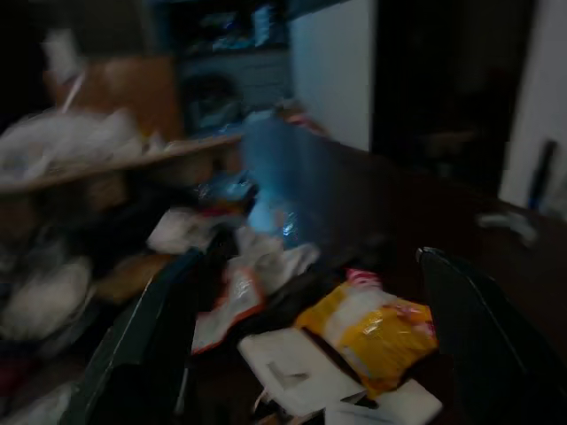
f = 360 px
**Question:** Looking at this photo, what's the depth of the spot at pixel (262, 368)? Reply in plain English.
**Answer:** Estimated at 264 mm.

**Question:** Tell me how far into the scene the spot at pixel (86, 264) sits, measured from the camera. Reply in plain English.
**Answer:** About 356 mm from the camera.

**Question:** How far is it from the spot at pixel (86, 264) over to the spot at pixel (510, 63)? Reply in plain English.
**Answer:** I'd say 939 mm.

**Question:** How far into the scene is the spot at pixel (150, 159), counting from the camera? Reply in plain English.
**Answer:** It's 420 mm away.

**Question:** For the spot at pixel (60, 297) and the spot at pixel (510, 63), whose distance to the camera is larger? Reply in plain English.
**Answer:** the spot at pixel (510, 63)

